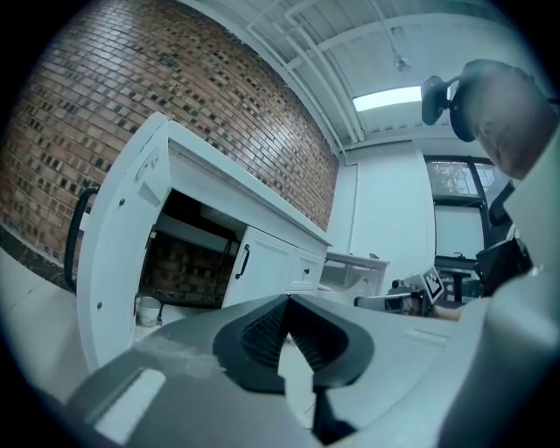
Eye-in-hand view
What's the range from the camera to the point at (282, 136) (m)? Answer: Roughly 1.144 m.
Work out how far the point at (194, 190) is from the camera's viewpoint. In m, please. Answer: Roughly 0.321 m.
How much extra depth does the point at (385, 229) have over the point at (208, 186) (m)? Answer: Roughly 1.041 m.
Need depth of the point at (210, 125) from the camera. In m, please. Answer: Roughly 0.688 m.
Give the depth of the point at (303, 192) relative to the camera. In m, please. Answer: Roughly 1.407 m.
